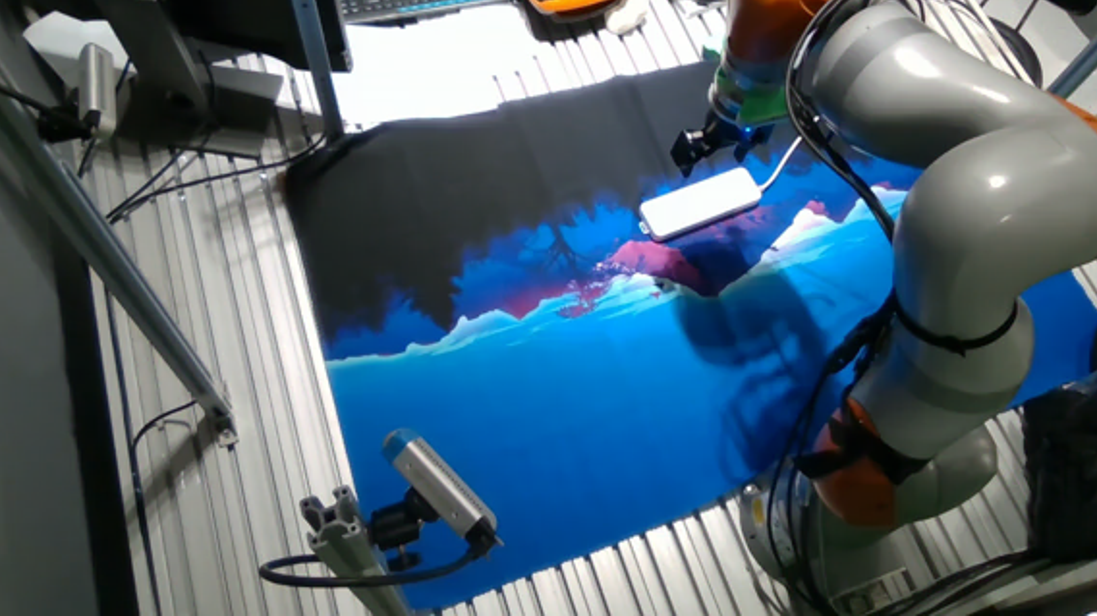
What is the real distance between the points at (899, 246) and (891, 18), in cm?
24.7
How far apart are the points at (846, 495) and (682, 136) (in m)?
0.543
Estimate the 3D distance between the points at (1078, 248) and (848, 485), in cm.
36.5
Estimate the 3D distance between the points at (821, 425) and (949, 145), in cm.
34.6
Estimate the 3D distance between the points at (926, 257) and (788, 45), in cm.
37.4
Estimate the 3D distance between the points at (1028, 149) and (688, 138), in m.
0.562
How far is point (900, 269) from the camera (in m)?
0.785
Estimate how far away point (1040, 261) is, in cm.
71.5
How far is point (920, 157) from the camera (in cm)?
85.2
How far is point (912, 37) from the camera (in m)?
0.840
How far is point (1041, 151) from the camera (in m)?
0.721
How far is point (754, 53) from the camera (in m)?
1.042
